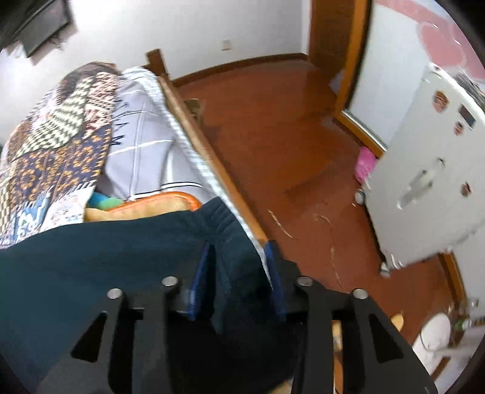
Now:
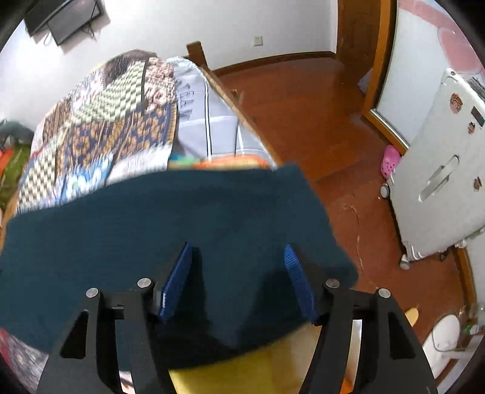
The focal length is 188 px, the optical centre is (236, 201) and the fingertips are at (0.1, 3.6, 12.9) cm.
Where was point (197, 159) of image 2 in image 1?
[121, 200]
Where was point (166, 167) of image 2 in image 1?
[83, 215]
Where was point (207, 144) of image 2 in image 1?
[132, 179]
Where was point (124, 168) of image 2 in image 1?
[55, 212]
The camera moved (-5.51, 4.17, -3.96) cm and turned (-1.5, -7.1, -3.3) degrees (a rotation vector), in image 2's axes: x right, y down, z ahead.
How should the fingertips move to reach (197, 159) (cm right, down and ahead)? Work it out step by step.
Same point in image 1: (121, 200)
Lens distortion: too large to triangulate
Depth: about 23.3 cm
Right of the camera: about -5.0 cm
Down from the camera: about -5.3 cm
Offset = (right, down, depth) - fingertips = (-5.0, -5.3, 23.3) - (0.1, 3.6, 12.9) = (-5.1, -8.9, 10.4) cm
Is that point where the fingertips would close? no
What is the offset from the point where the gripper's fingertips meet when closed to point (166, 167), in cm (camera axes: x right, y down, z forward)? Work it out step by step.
Same point in image 1: (83, 215)
Lens distortion: too large to triangulate
Depth: about 19.3 cm
Right of the camera: about -7.7 cm
Down from the camera: about -3.7 cm
Offset = (right, down, depth) - fingertips = (-7.7, -3.7, 19.3) - (0.1, 3.6, 12.9) = (-7.8, -7.3, 6.4) cm
Is that point where the fingertips would close? no
